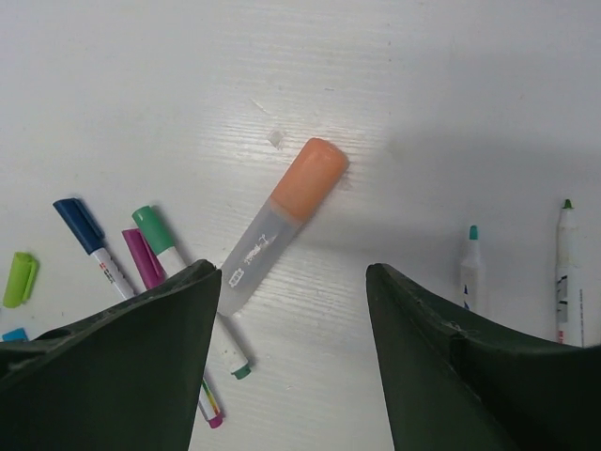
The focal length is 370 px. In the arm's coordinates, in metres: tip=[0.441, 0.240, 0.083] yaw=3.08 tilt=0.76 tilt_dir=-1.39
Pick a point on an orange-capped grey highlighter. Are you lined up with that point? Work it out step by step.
Orange-capped grey highlighter: at (283, 221)
Where the gripper would land if it went straight down: (318, 240)
Offset right in the picture ≈ -0.017 m
Offset up in the picture ≈ 0.012 m
Picture right, in the arm's axes = (cos(yaw), sin(yaw)) = (cos(3.08), sin(3.08)) = (-0.998, 0.062)
Picture up, in the arm's axes = (-sin(yaw), cos(yaw)) = (-0.062, -0.998)
Move = offset right × picture right + offset up × picture up = -0.017 × (-0.998, 0.062) + 0.012 × (-0.062, -0.998) = (0.016, -0.013) m
Target = tip + move = (0.441, 0.240) + (0.016, -0.013) = (0.457, 0.227) m
Length of the move = √(0.016² + (-0.013)²) = 0.021 m
Lined up (within 0.02 m)? 0.021 ≥ 0.02, so no
